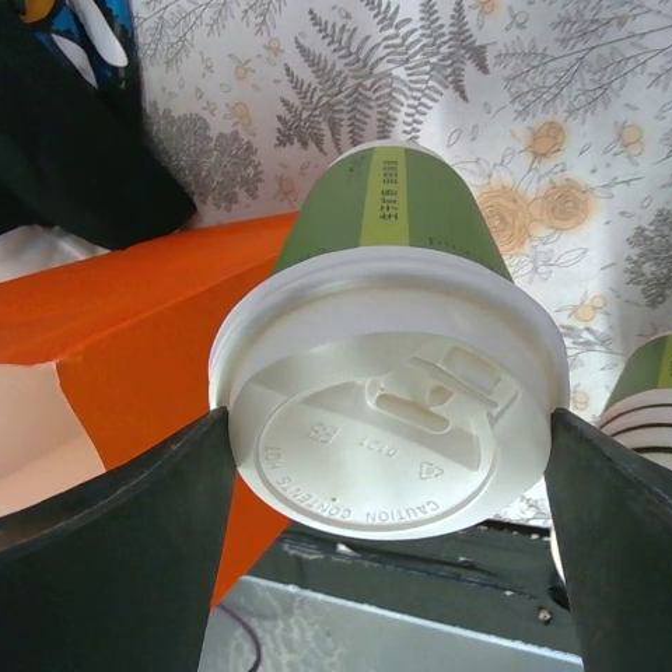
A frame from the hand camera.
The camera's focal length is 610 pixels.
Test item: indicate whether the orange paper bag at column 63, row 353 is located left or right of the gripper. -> left
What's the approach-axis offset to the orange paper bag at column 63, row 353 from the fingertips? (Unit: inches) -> 1.3 in
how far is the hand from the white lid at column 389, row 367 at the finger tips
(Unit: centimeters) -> 2.5 cm
